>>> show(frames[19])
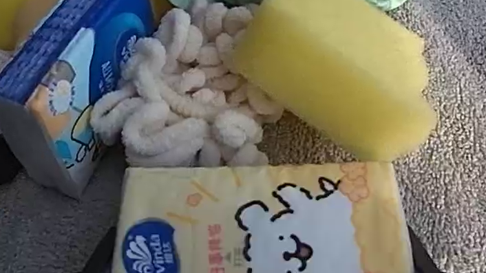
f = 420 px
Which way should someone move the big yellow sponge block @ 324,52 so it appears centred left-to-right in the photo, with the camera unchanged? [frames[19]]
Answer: left
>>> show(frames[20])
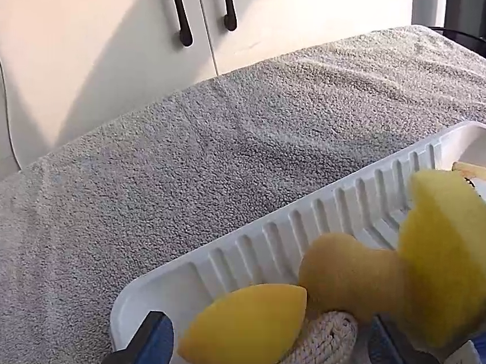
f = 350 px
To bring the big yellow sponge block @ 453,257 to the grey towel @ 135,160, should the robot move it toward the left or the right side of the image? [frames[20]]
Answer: left
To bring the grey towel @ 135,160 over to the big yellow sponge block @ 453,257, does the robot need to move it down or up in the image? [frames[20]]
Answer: down
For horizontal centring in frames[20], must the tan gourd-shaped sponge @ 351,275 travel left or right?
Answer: left
